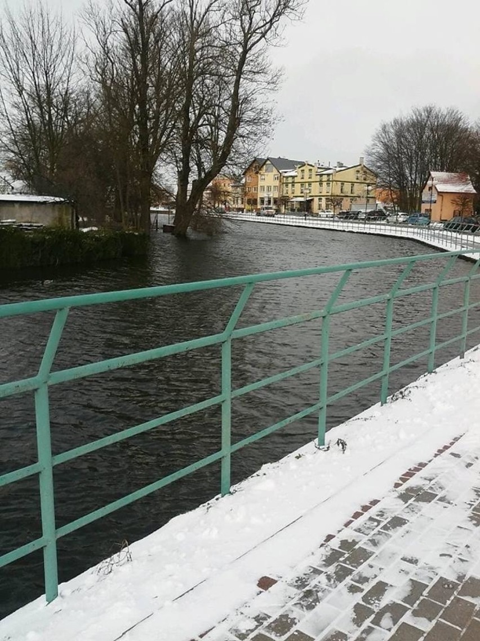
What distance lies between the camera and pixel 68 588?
2.74 meters

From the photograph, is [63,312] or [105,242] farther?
[105,242]

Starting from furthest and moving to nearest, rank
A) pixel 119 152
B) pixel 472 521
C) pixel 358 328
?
1. pixel 119 152
2. pixel 358 328
3. pixel 472 521

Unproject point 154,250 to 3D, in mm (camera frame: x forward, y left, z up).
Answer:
(30266, 4342, 3539)

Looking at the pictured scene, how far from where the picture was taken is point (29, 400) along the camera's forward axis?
24.4 feet

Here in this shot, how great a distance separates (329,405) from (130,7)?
29964 mm

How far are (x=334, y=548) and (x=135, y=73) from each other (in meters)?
30.4

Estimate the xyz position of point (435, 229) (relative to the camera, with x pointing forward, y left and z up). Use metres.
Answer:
(42.53, -13.95, 6.50)

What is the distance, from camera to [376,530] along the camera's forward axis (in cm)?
321

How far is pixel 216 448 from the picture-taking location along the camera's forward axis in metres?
6.14

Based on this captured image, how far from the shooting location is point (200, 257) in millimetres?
27594

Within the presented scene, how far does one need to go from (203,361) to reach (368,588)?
6.68m

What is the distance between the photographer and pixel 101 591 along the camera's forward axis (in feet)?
8.78

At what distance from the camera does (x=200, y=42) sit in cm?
3183

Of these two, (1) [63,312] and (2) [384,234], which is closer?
(1) [63,312]

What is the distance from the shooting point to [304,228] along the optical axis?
6241 cm

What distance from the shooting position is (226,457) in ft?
11.8

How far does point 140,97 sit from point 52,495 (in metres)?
29.8

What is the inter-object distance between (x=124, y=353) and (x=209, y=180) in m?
29.9

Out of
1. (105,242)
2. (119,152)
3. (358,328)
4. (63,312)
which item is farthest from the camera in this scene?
(119,152)

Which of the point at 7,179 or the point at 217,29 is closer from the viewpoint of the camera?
the point at 217,29

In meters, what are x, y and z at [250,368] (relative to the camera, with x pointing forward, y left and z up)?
(8.93, -0.16, -0.72)

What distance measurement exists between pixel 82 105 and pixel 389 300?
126 ft
